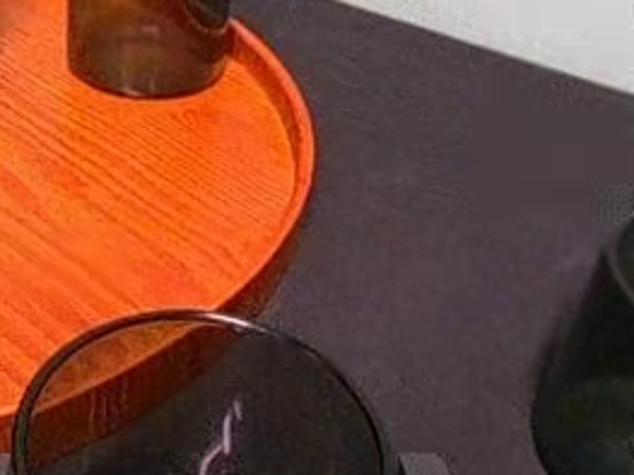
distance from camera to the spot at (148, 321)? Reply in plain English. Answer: 18 cm.
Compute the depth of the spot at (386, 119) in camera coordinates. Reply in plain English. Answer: Roughly 39 cm from the viewpoint.
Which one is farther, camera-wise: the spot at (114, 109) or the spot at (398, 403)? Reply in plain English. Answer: The spot at (114, 109) is the farther one.
